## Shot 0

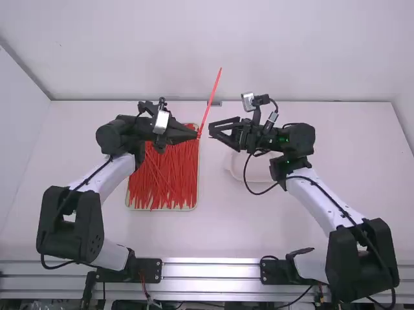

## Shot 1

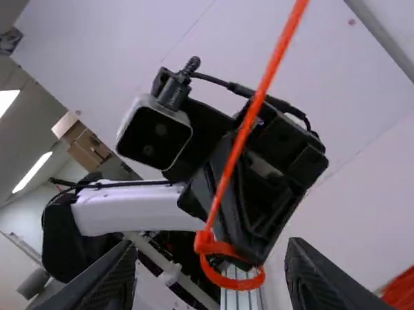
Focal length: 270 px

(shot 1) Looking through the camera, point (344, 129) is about 790 millimeters away.
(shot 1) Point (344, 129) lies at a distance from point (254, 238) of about 769 millimeters.
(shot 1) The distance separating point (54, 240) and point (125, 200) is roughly 109 millimeters.
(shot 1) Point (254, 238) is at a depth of 133 millimeters.
